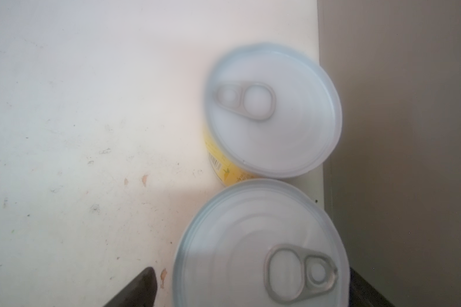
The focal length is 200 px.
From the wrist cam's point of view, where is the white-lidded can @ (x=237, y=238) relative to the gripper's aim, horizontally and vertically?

3 mm left and 31 mm up.

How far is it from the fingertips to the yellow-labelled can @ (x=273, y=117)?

78 mm.

